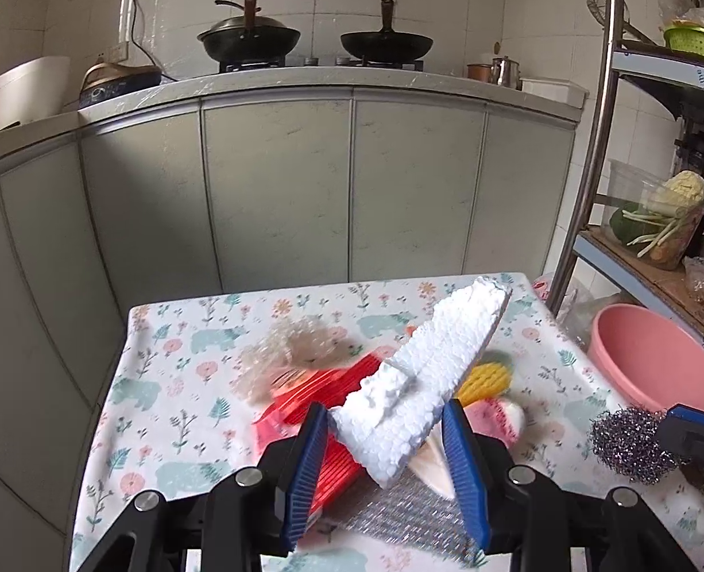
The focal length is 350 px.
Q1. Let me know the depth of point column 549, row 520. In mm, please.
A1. 53 mm

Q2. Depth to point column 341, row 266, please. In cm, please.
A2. 109.1 cm

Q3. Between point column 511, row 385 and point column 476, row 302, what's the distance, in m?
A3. 0.209 m

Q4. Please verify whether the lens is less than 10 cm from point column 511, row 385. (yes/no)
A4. no

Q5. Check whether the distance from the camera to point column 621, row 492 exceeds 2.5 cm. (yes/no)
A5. yes

